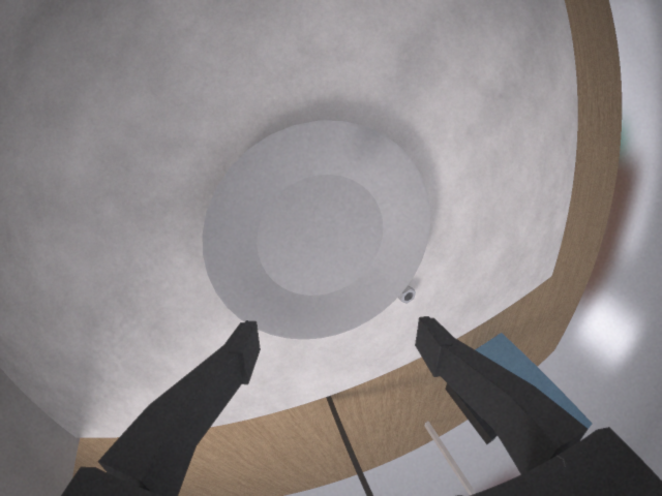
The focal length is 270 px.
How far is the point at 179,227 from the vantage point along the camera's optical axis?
0.673 ft

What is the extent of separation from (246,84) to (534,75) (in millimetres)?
376

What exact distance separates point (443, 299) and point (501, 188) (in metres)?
0.175

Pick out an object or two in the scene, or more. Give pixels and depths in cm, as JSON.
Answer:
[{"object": "nut", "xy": [408, 296], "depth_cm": 32.1}, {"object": "plate", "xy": [317, 229], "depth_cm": 24.3}]

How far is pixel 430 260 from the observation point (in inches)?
12.29

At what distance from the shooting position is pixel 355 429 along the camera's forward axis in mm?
2130

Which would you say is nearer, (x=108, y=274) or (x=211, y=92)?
(x=211, y=92)

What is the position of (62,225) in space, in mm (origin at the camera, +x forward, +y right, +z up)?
(160, -253, 21)

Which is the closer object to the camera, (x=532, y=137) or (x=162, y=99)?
(x=162, y=99)

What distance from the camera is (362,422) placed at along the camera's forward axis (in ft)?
6.863

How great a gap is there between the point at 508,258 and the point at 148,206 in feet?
1.601

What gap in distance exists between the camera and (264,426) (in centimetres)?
168.6

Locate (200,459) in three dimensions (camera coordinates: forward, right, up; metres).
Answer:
(1.740, -1.232, -1.992)

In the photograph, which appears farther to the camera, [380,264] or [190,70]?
[380,264]

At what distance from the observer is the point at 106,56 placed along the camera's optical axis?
0.390 feet

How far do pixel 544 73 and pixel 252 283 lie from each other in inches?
19.19

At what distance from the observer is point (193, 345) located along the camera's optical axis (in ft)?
0.855

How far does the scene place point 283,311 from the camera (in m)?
0.262
